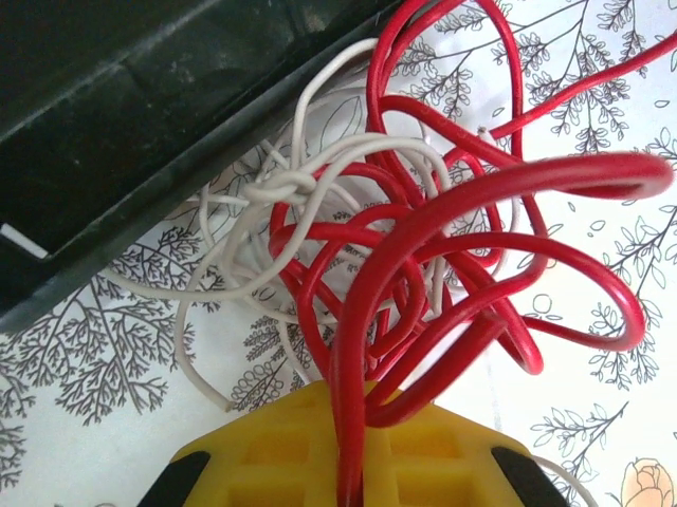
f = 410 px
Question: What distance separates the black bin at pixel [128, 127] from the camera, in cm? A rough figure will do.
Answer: 7 centimetres

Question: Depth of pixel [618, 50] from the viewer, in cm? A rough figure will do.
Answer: 13 centimetres

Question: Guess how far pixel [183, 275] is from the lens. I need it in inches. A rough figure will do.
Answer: 4 inches

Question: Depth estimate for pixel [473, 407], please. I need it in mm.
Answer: 106 millimetres

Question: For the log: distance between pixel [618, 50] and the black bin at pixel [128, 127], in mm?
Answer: 149 millimetres

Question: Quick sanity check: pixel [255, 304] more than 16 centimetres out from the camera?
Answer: no

